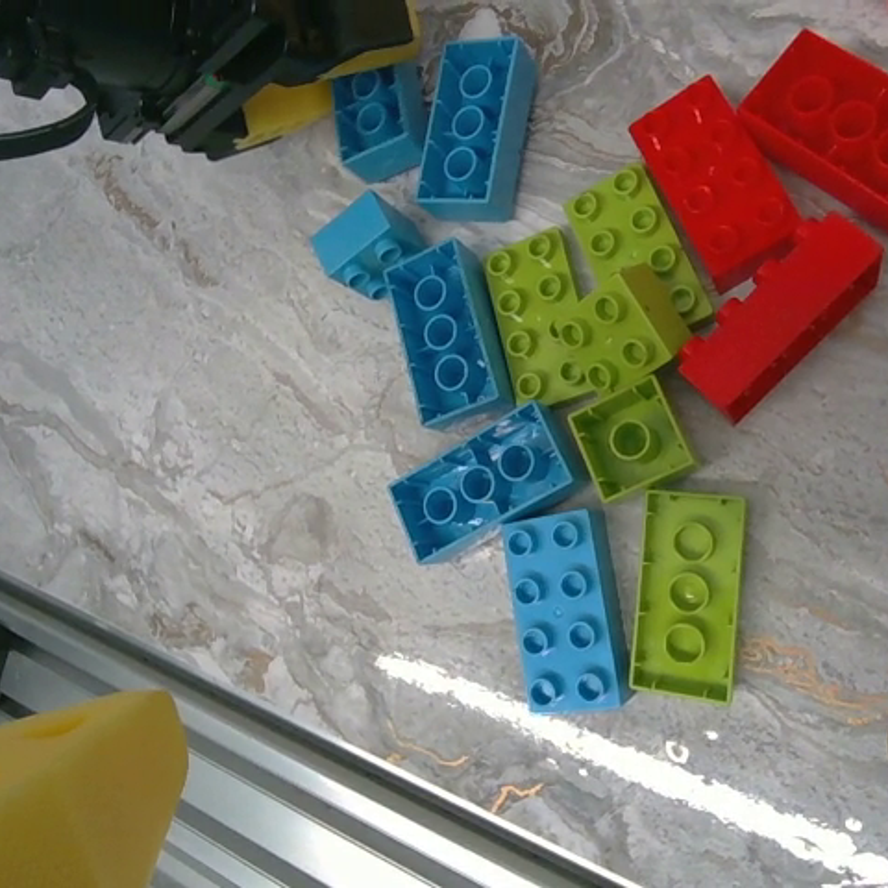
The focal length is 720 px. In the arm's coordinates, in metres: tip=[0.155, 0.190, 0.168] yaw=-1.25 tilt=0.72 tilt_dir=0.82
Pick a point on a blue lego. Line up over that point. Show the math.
Blue lego: pixel (517, 467)
Going straight down, the gripper lands at: (718, 628)
Offset right in the picture: about -0.063 m
Offset up in the picture: about 0.055 m
Picture right, in the arm's axes = (cos(yaw), sin(yaw)) = (cos(-1.25), sin(-1.25)) = (0.315, -0.949)
Picture up, in the arm's axes = (-sin(yaw), cos(yaw)) = (0.949, 0.315)
Move = offset right * picture right + offset up * picture up = -0.063 * (0.315, -0.949) + 0.055 * (0.949, 0.315) = (0.032, 0.077) m
New position = tip + move = (0.155, 0.190) + (0.032, 0.077) = (0.187, 0.267) m
Distance to move = sqrt(0.032^2 + 0.077^2) = 0.083 m
Lined up already (within 0.02 m)? 0.083 >= 0.02, so no
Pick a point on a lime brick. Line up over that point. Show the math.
Lime brick: pixel (694, 535)
Going straight down, the gripper lands at: (718, 628)
Offset right in the picture: about -0.006 m
Offset up in the picture: about 0.029 m
Picture right, in the arm's axes = (cos(yaw), sin(yaw)) = (cos(-1.25), sin(-1.25)) = (0.315, -0.949)
Picture up, in the arm's axes = (-sin(yaw), cos(yaw)) = (0.949, 0.315)
Move = offset right * picture right + offset up * picture up = -0.006 * (0.315, -0.949) + 0.029 * (0.949, 0.315) = (0.026, 0.015) m
New position = tip + move = (0.155, 0.190) + (0.026, 0.015) = (0.181, 0.205) m
Distance to move = sqrt(0.026^2 + 0.015^2) = 0.030 m
Lined up already (within 0.02 m)? 0.030 >= 0.02, so no
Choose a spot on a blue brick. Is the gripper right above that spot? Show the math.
Blue brick: pixel (487, 78)
Going straight down, the gripper lands at: (718, 628)
Offset right in the picture: about -0.070 m
Offset up in the picture: about 0.202 m
Picture right, in the arm's axes = (cos(yaw), sin(yaw)) = (cos(-1.25), sin(-1.25)) = (0.315, -0.949)
Picture up, in the arm's axes = (-sin(yaw), cos(yaw)) = (0.949, 0.315)
Move = offset right * picture right + offset up * picture up = -0.070 * (0.315, -0.949) + 0.202 * (0.949, 0.315) = (0.170, 0.130) m
New position = tip + move = (0.155, 0.190) + (0.170, 0.130) = (0.325, 0.320) m
Distance to move = sqrt(0.170^2 + 0.130^2) = 0.214 m
Lined up (within 0.02 m)? 0.214 >= 0.02, so no
